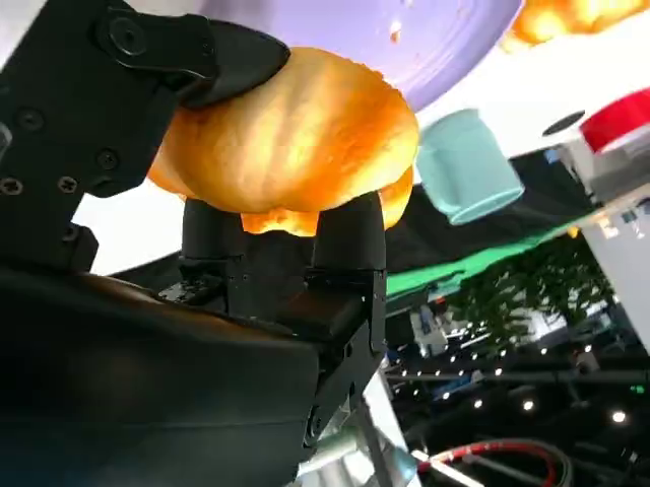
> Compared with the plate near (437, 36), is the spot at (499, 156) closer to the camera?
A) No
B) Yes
A)
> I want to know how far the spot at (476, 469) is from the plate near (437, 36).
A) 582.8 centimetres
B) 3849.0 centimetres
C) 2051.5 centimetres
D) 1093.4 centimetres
A)
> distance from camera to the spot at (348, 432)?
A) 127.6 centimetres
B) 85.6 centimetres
A)
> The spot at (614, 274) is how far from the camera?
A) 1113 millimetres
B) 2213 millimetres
B)
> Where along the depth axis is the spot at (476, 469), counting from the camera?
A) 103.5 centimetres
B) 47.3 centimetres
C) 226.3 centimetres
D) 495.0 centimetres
D)
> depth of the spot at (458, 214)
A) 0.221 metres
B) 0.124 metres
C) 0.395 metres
C)
